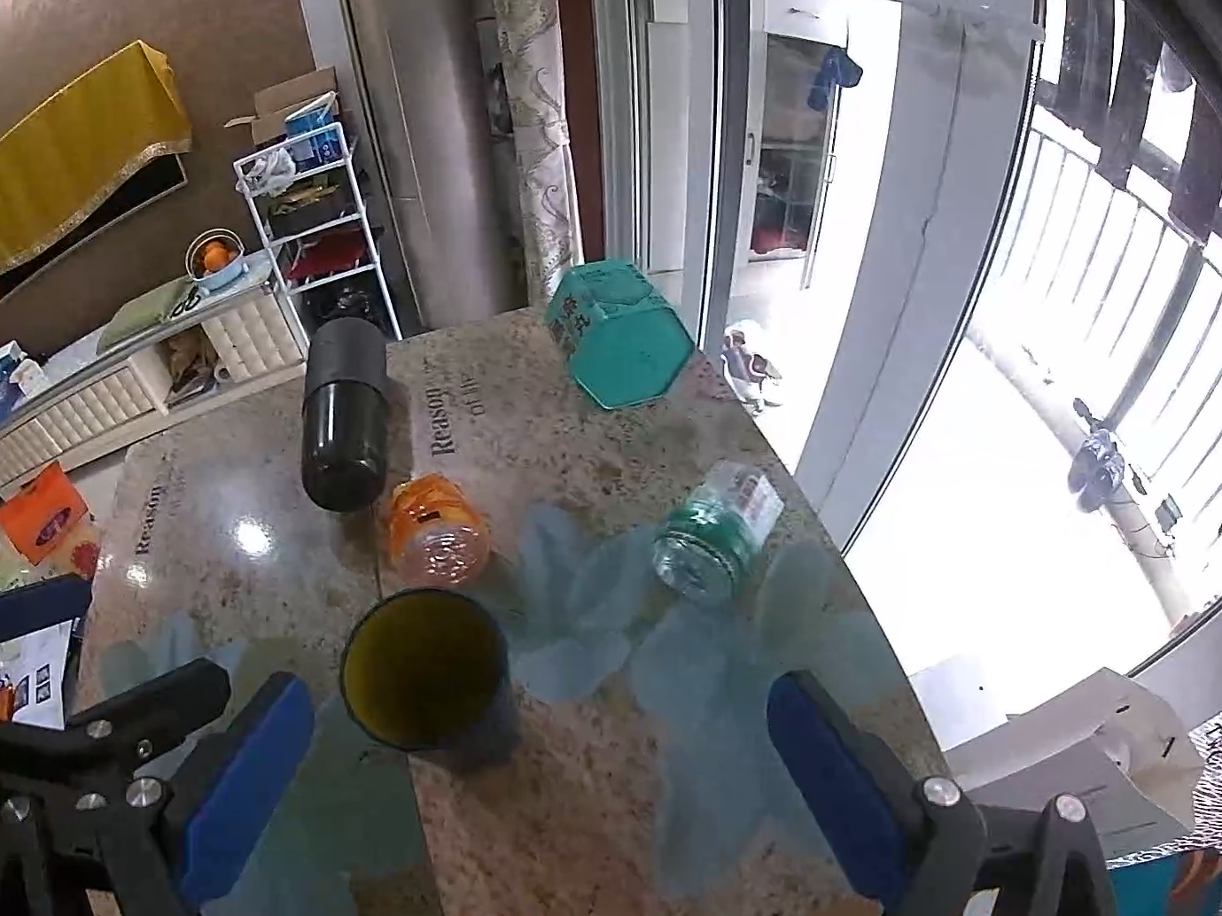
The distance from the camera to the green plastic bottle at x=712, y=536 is 12 in.
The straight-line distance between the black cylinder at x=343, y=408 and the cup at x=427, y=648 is 9 in.
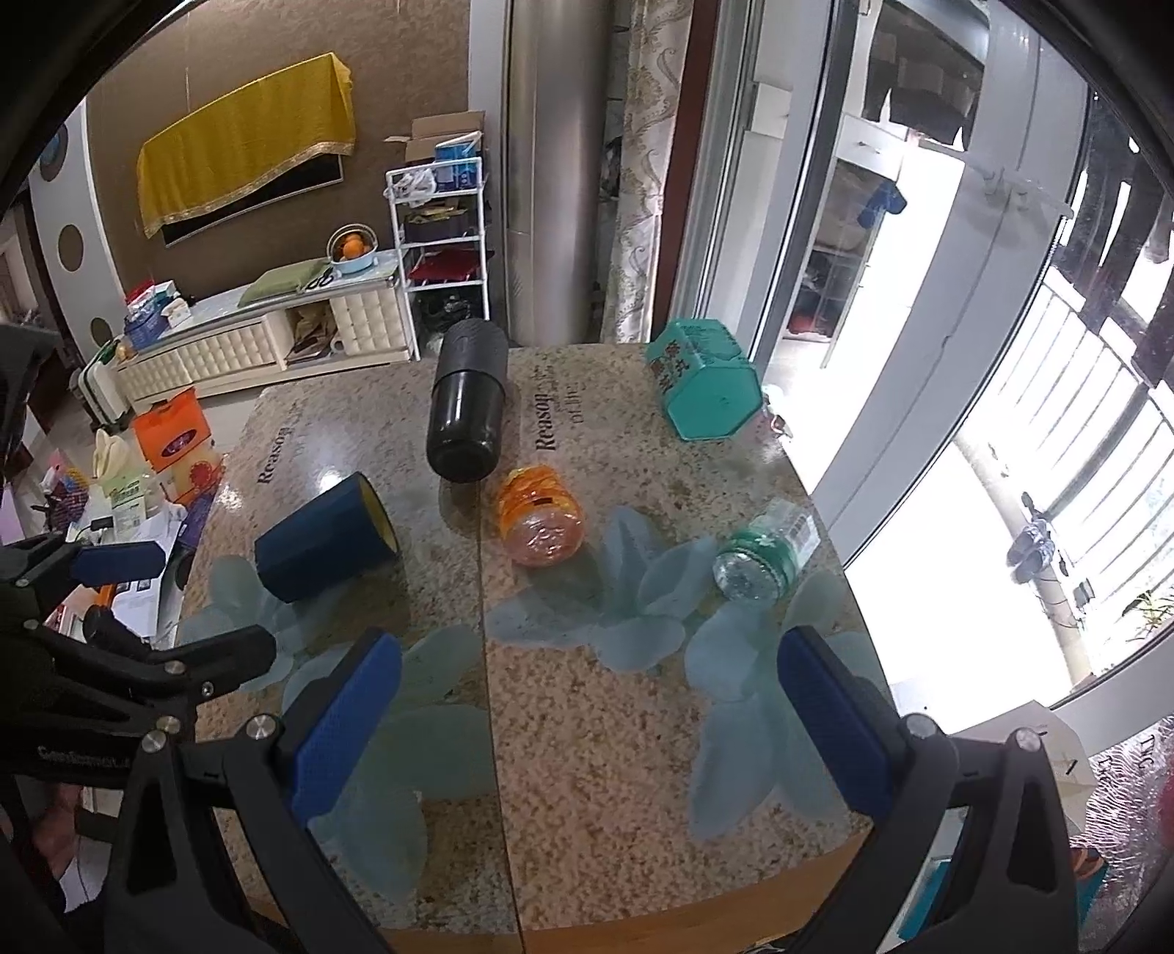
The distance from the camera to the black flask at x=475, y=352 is 17 in.
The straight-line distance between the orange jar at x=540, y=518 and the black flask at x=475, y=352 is 8 in.
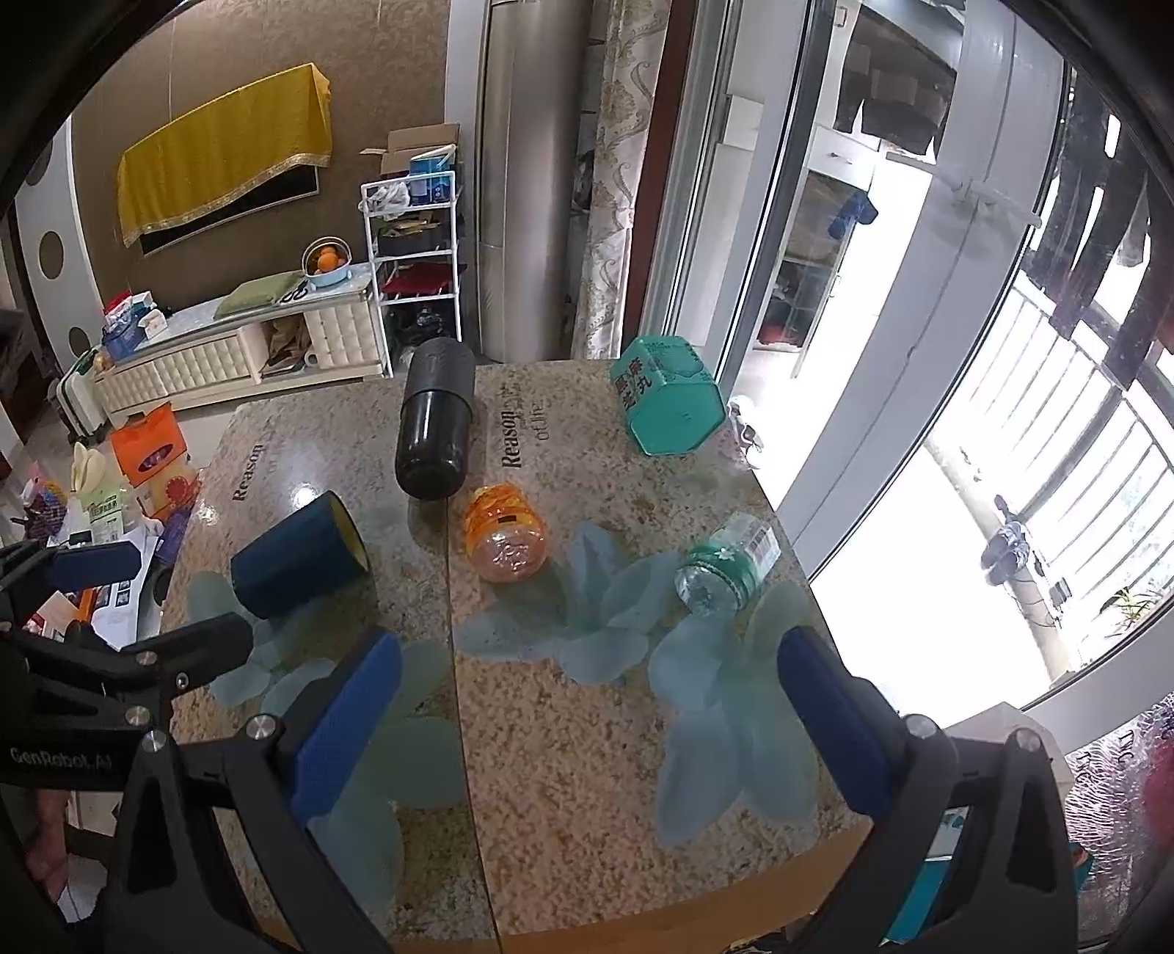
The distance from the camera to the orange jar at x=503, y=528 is 13 in.
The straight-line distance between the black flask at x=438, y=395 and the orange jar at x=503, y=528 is 7 in.
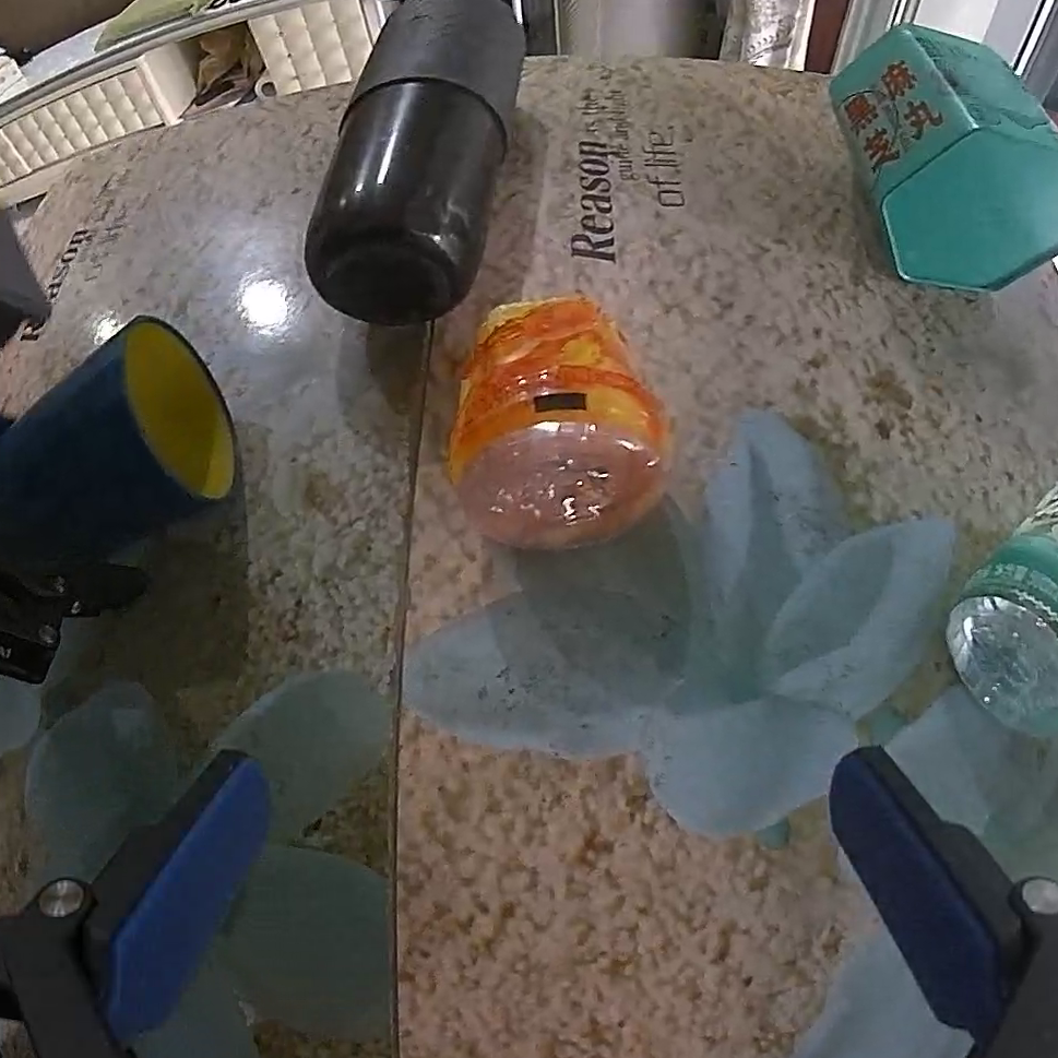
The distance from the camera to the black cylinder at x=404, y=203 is 8 in.
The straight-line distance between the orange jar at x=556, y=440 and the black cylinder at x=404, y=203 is 4 in.
